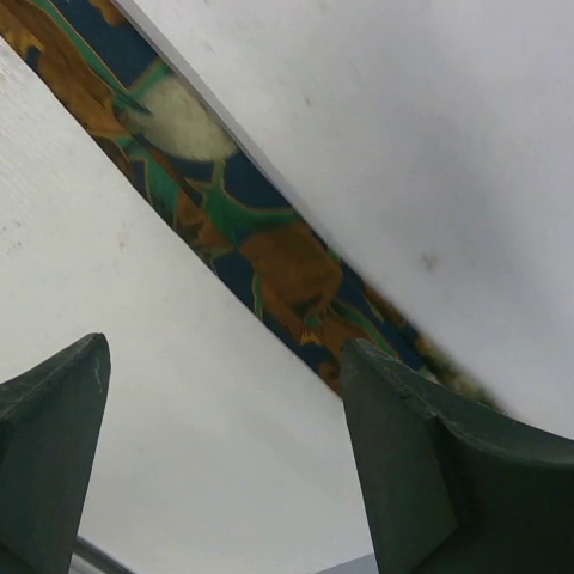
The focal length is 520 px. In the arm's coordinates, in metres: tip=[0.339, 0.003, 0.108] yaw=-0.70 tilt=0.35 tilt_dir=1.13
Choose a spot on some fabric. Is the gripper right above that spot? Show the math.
Fabric: pixel (129, 101)
Where the gripper would land: (245, 217)
Gap right in the image ≈ -0.048 m
Gap up in the image ≈ 0.050 m
Image right, in the arm's axes = (cos(yaw), sin(yaw)) = (cos(-0.70), sin(-0.70)) = (0.765, -0.644)
Image up, in the arm's axes = (-sin(yaw), cos(yaw)) = (0.644, 0.765)
Move = gap right · image right + gap up · image up = -0.048 · (0.765, -0.644) + 0.050 · (0.644, 0.765) = (-0.005, 0.069) m
Goal = tip + move = (0.339, 0.003) + (-0.005, 0.069) = (0.334, 0.072) m
Length of the move = √((-0.005)² + 0.069²) = 0.069 m
Lined up (within 0.02 m)? 0.069 ≥ 0.02, so no
